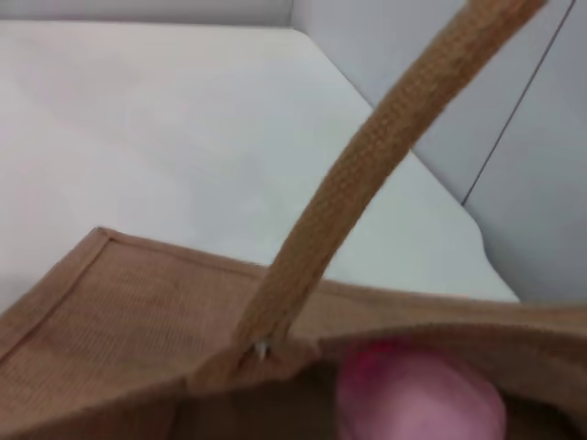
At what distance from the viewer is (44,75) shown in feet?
1.78

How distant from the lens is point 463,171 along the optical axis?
543 mm

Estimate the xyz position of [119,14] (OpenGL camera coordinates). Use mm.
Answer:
(-219, 252, -681)

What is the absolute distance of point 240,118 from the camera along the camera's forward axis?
22.53 inches

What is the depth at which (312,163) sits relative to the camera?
21.19 inches

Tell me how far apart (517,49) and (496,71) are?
0.03 metres

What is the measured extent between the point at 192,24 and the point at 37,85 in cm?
27.0

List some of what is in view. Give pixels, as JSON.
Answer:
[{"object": "peach", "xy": [417, 395]}]

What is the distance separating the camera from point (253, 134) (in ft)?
1.82

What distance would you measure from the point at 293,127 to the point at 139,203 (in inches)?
8.10

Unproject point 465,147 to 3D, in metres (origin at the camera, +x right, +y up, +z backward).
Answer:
(0.159, 0.071, -0.536)

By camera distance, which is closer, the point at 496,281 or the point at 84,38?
the point at 496,281

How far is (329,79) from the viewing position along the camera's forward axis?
698 mm

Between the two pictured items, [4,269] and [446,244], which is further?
[446,244]

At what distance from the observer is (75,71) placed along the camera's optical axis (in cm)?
56.2

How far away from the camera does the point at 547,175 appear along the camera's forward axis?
456 mm

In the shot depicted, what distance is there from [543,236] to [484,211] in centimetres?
6.9

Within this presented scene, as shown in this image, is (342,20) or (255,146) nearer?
(255,146)
